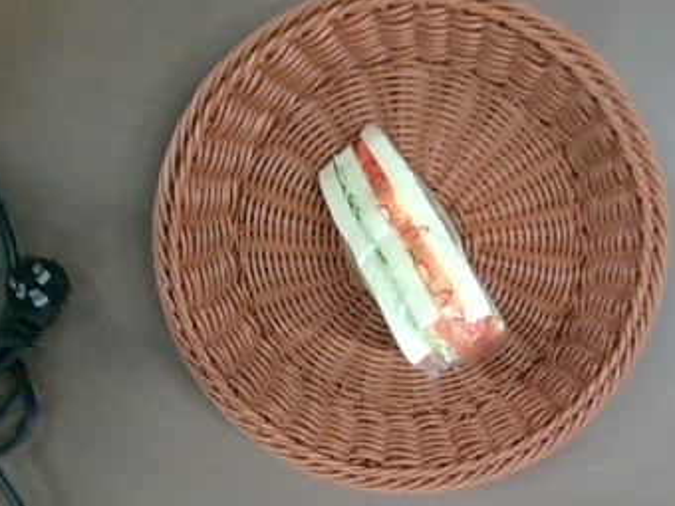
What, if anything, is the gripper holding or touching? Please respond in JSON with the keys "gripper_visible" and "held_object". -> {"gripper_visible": false, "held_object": null}
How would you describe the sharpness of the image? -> The image is somewhat soft and low in resolution, although the main objects remain recognisable.
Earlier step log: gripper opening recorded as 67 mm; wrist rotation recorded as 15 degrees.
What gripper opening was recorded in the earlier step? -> 67 mm
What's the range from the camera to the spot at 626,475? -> It's roughly 19.7 in from the lens.
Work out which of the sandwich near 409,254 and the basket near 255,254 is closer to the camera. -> The sandwich is closer to the camera.
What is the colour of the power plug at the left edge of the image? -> Black with silver pins
